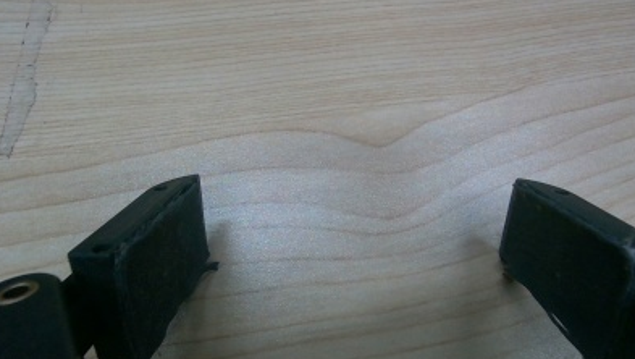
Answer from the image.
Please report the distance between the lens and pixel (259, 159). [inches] About 4.6 inches.
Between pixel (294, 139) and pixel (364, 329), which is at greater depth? Pixel (294, 139).
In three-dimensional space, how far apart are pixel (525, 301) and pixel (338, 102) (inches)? About 3.4 inches.
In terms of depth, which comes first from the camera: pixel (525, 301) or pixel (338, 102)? Pixel (525, 301).
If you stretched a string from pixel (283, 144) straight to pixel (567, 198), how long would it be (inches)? About 3.2 inches.
